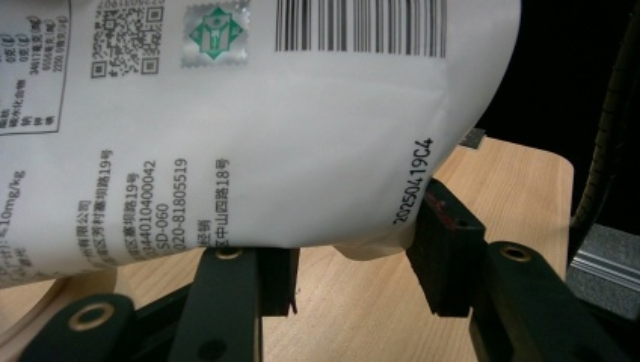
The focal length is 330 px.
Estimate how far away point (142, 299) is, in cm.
19.9
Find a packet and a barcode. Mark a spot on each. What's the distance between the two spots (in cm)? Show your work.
Packet: pixel (219, 124), depth ≈ 6.1 cm
Barcode: pixel (385, 26), depth ≈ 6.4 cm
Difference across the image ≈ 3.7 cm
Depth difference = 6.4 - 6.1 = 0.3 cm
Straight-line distance = sqrt(difference across the image^2 + depth difference^2) = sqrt(3.7^2 + 0.3^2) = 3.7 cm
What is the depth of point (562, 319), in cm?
5.1
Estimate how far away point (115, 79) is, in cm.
6.2
